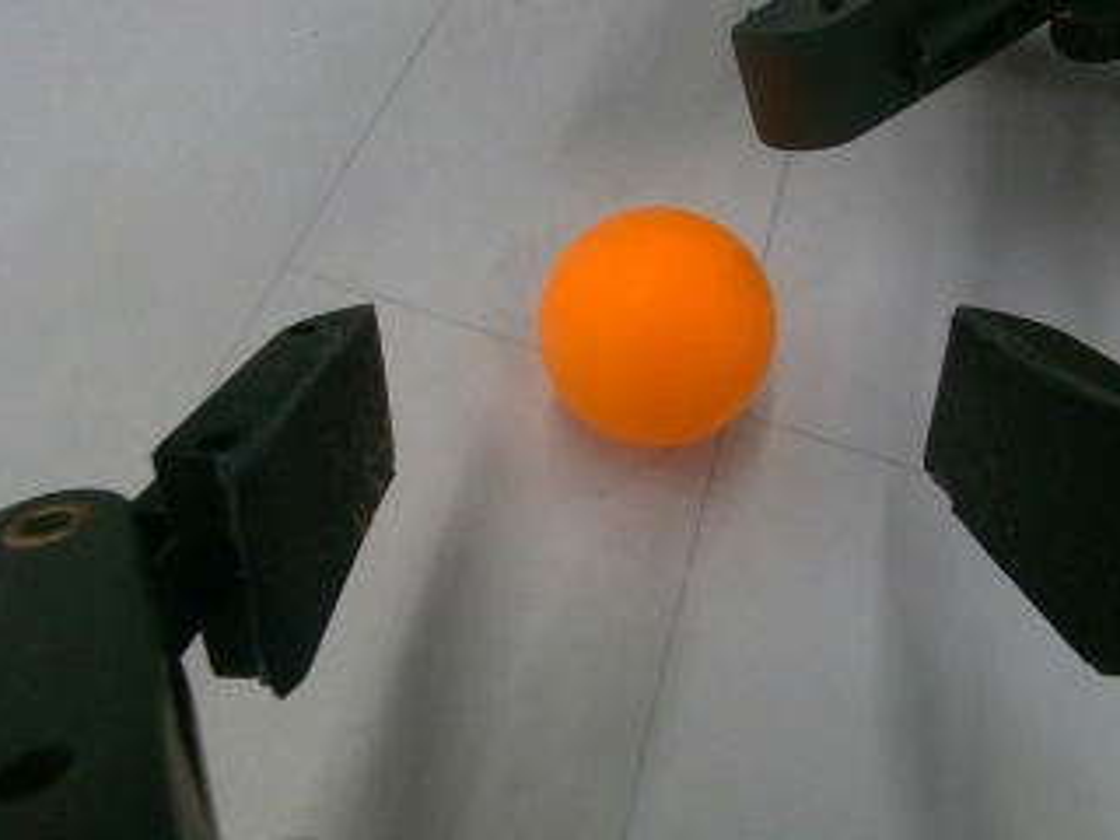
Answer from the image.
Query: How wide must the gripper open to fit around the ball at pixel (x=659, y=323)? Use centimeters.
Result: 3.8 cm
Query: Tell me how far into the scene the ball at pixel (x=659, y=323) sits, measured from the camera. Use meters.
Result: 0.114 m
